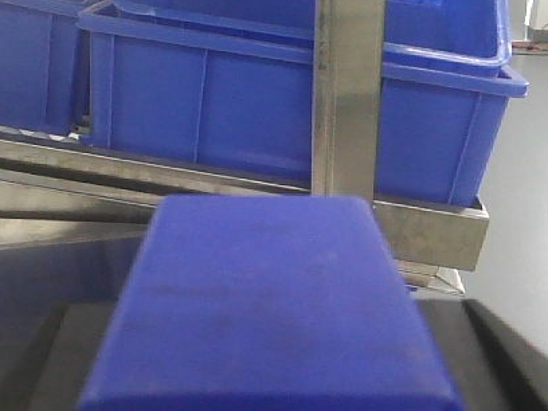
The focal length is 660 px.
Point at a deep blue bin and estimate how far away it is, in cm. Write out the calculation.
Pixel: (269, 375)
Edges: (100, 353), (438, 353)
Span in the image = 438 - 100 = 338 px
Actual span ≈ 3.9 cm
Depth = focal length * actual span / span in the image = 660 * 3.9 / 338 = 7.6 cm
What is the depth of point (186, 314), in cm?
8.4
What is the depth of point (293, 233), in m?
0.103
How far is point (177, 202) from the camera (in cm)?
11.4
